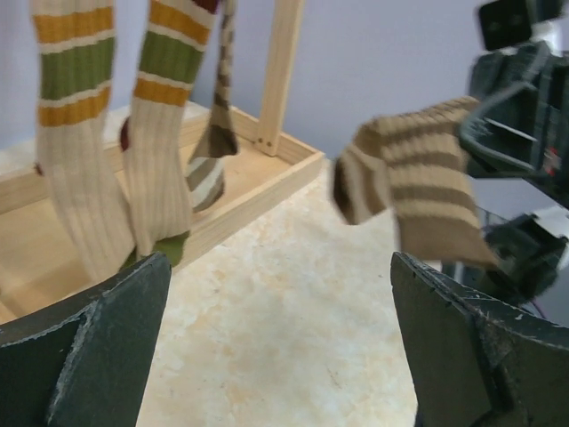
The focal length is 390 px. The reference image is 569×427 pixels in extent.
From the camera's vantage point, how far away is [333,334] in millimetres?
471

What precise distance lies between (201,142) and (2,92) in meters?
0.426

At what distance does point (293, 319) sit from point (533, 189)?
57.9 cm

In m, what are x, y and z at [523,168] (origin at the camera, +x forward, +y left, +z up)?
(0.275, -0.171, 0.032)

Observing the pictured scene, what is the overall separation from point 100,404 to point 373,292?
0.489 m

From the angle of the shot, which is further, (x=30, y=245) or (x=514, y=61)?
(x=30, y=245)

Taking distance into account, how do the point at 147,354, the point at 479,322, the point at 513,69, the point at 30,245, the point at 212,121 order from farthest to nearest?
the point at 30,245
the point at 212,121
the point at 513,69
the point at 147,354
the point at 479,322

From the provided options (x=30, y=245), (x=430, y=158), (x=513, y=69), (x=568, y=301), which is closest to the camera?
(x=430, y=158)

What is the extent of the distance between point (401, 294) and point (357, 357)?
0.347 m

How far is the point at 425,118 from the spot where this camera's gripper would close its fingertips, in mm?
164

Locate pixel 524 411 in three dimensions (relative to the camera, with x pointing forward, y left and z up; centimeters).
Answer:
(7.0, -4.4, -3.6)

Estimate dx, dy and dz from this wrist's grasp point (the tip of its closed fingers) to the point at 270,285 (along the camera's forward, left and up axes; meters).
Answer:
(0.361, 0.016, -0.076)

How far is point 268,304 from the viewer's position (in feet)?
1.586

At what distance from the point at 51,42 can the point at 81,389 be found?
0.709 ft

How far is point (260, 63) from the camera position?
0.879 m

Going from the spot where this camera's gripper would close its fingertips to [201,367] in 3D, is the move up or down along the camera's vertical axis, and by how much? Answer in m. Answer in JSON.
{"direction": "down", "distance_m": 0.141}

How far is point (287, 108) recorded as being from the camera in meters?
0.899

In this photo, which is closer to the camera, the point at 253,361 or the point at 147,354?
the point at 147,354

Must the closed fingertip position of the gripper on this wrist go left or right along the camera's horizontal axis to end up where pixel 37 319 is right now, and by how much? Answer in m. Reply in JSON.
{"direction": "left", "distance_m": 0.053}

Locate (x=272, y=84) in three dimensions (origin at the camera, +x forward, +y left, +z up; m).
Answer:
(0.705, 0.022, 0.238)

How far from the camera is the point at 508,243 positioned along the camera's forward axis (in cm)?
47.5

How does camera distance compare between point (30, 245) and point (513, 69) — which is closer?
point (513, 69)

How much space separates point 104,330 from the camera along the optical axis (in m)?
0.094

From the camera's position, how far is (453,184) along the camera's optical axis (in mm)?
236

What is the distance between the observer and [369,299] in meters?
0.531

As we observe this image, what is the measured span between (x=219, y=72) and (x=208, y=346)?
28.2 centimetres

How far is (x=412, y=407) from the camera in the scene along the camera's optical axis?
1.370ft
